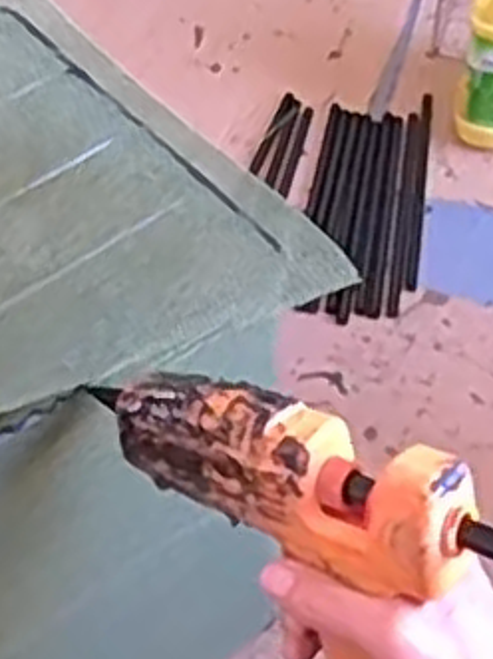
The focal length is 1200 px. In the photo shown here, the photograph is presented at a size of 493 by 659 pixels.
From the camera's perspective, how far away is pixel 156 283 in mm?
580

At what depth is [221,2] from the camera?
54.04 inches

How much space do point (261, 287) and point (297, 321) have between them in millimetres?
519

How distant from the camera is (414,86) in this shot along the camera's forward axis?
126.8 centimetres

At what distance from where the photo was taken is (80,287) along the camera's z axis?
57.5 cm

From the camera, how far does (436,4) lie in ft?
4.296

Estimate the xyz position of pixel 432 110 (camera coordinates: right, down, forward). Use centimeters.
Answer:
(19.0, -22.5, 124.3)

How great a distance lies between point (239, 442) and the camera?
0.475 metres

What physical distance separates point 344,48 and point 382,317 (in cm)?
37.1

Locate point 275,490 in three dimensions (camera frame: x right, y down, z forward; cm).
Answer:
(1.0, 6.1, 46.4)

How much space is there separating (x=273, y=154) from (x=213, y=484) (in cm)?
77.2

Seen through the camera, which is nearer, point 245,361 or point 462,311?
point 245,361

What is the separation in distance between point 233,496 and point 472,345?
62.1 centimetres

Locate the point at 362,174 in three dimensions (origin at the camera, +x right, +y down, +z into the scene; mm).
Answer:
(115, -155, 1205)

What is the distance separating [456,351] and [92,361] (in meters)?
0.582

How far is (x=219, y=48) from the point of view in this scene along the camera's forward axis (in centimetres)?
132.9

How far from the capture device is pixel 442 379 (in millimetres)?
1052

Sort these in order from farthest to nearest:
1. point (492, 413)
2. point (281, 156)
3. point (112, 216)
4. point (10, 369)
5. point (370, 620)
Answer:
1. point (281, 156)
2. point (492, 413)
3. point (112, 216)
4. point (10, 369)
5. point (370, 620)

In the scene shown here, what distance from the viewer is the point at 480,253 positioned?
1.129 metres

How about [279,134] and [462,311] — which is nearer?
[462,311]

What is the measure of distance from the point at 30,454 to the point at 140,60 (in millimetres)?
843

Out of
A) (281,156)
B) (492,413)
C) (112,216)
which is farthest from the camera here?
(281,156)
